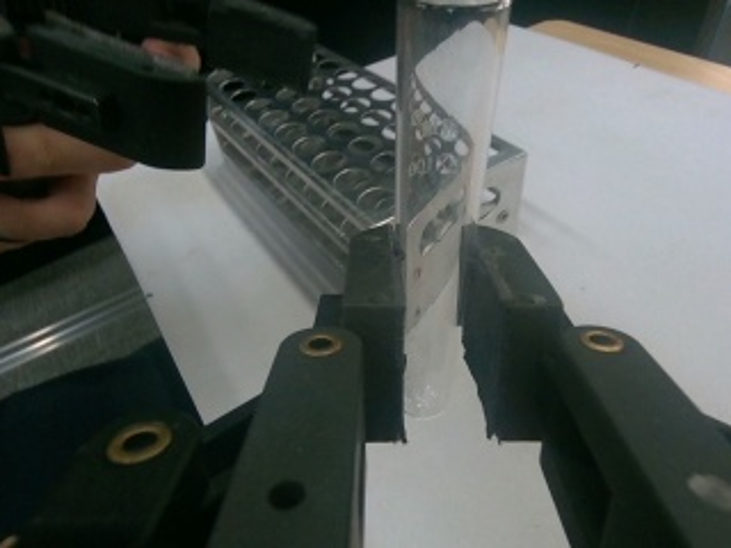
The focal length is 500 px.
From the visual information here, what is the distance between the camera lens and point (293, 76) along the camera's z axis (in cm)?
17.5

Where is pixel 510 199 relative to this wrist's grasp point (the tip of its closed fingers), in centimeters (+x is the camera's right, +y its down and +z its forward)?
(6.6, -4.8, 16.1)

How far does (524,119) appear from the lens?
42.4 centimetres

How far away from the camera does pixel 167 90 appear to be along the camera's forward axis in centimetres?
10.2

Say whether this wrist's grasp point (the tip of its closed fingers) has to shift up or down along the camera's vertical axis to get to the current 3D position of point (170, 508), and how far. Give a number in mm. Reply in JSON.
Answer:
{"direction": "down", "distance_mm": 18}

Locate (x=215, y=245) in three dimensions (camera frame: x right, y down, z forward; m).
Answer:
(-0.102, -0.020, 0.349)

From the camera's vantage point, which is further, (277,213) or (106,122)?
(277,213)

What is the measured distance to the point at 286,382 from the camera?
0.214 ft

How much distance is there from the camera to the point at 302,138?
29.1 centimetres

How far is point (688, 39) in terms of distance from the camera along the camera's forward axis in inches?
52.08

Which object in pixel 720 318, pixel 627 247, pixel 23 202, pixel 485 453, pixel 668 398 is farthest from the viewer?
pixel 627 247

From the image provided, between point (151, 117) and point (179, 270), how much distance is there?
24.5 centimetres

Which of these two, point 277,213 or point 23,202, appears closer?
point 23,202

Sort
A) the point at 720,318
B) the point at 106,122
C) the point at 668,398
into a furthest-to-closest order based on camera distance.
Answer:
the point at 720,318 > the point at 106,122 > the point at 668,398

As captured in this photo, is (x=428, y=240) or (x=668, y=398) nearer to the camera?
(x=668, y=398)

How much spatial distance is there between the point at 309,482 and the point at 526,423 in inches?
1.80

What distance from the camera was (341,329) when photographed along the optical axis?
76mm

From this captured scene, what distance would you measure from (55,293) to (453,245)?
147.6 cm

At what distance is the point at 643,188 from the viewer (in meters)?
0.340

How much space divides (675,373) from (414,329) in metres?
0.202

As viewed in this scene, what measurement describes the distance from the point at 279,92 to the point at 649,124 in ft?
0.986

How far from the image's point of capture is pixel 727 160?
0.351m

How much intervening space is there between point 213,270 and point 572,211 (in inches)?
9.56

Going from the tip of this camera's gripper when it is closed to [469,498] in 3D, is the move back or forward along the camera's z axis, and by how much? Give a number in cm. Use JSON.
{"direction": "forward", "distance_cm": 9.5}

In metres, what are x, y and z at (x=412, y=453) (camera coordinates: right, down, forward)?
(0.022, 0.081, 0.224)

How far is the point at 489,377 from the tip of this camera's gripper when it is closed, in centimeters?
3.1

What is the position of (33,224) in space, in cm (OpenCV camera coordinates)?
(-11.3, -1.7, 17.5)
